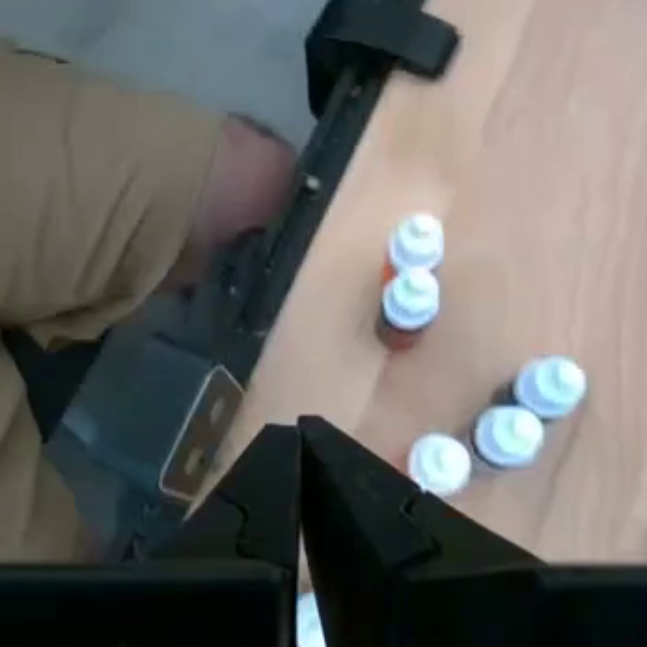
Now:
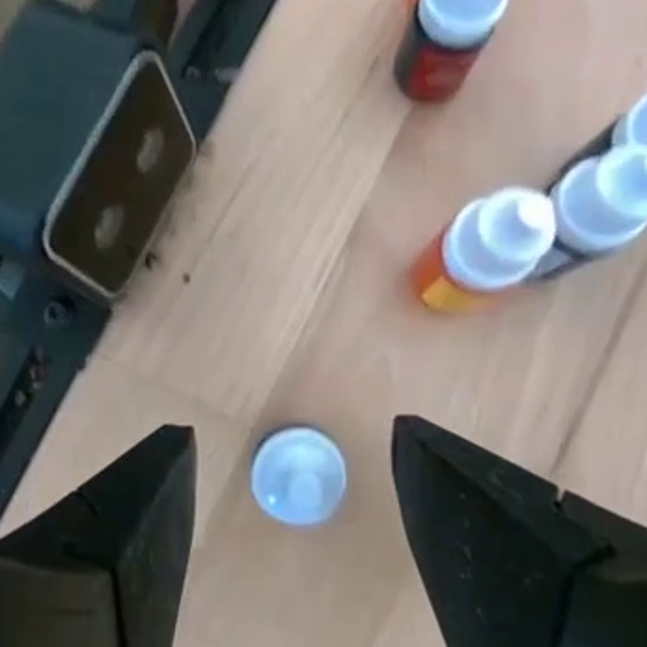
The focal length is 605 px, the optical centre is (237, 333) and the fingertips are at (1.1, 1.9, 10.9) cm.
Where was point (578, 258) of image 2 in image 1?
[500, 468]
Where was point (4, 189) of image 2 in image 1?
[138, 453]
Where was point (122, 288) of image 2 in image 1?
[197, 490]
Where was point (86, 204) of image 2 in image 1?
[182, 455]
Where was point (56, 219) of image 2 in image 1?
[167, 468]
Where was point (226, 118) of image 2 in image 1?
[263, 363]
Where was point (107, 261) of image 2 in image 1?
[191, 479]
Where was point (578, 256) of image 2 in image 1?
[499, 467]
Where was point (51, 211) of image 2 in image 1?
[165, 465]
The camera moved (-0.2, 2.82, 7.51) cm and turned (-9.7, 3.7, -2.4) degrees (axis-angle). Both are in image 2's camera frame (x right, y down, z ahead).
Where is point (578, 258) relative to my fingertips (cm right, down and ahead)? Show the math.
In image 1: (500, 468)
Lens distortion: small
Without the rotation = (500, 468) rotated by (9.7, -3.7, 2.4) degrees = (446, 371)
Shift in x = 446 - 578 = -132 px
Pixels from centre = 446 - 237 = 209 px
Depth = (focal length × move right - pixels from centre × move ahead) / shift = (605 × (-0.2) - 209 × 7.51) / (-132) = (-121 - 1569.59) / (-132) = -1690.59 / (-132) = 12.8 cm
Right of the camera = (x - centre x) × depth / focal length = (578 - 237) × 12.8 / 605 = 7.2 cm
Down from the camera = (y - centre y) × depth / focal length = (258 - 333) × 12.8 / 605 = -1.6 cm
Offset = (right, down, depth) - fingertips = (7.2, -1.6, 12.8) - (1.1, 1.9, 10.9) = (6.1, -3.5, 1.9) cm
If I closed now, would that point be between the fingertips? no
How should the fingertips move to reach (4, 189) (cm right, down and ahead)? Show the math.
In image 1: (138, 453)
Lens distortion: small
Without the rotation = (138, 453) rotated by (9.7, -3.7, 2.4) degrees = (97, 345)
Shift in y = 345 - 189 = 156 px
Pixels from centre = 345 - 333 = 12 px
Depth = (focal length × move down - pixels from centre × move ahead) / shift = (605 × 2.82 - 12 × 7.51) / 156 = (1706.1 - 90.12) / 156 = 1615.98 / 156 = 10.4 cm
Right of the camera = (x - centre x) × depth / focal length = (4 - 237) × 10.4 / 605 = -4.0 cm
Down from the camera = (y - centre y) × depth / focal length = (189 - 333) × 10.4 / 605 = -2.5 cm
Offset = (right, down, depth) - fingertips = (-4.0, -2.5, 10.4) - (1.1, 1.9, 10.9) = (-5.1, -4.4, -0.5) cm
If I closed now, would that point be between the fingertips? no
